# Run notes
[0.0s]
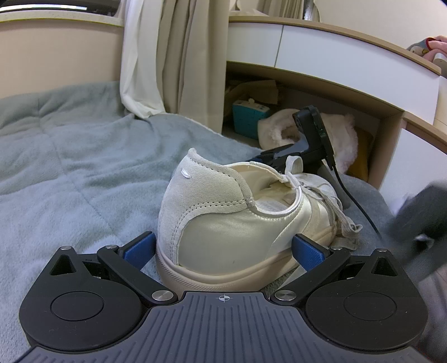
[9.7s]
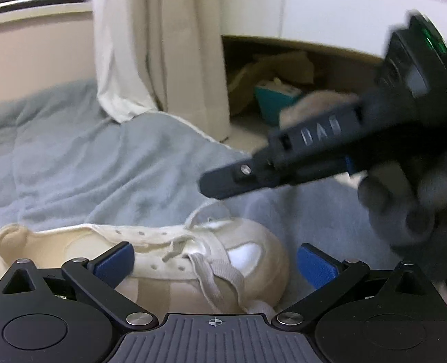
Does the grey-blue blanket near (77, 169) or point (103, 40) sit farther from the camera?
point (103, 40)
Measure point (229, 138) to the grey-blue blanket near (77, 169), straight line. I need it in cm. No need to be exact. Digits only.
42
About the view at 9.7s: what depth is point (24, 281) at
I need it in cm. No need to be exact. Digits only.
7
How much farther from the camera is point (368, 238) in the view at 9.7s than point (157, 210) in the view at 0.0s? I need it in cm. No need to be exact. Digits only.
6
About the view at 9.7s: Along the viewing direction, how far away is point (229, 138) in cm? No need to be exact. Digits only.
69
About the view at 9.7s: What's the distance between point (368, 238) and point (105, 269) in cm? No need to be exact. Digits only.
27
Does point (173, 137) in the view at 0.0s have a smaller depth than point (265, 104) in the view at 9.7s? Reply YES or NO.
YES.
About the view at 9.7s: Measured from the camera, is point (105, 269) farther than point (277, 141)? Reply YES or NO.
NO.
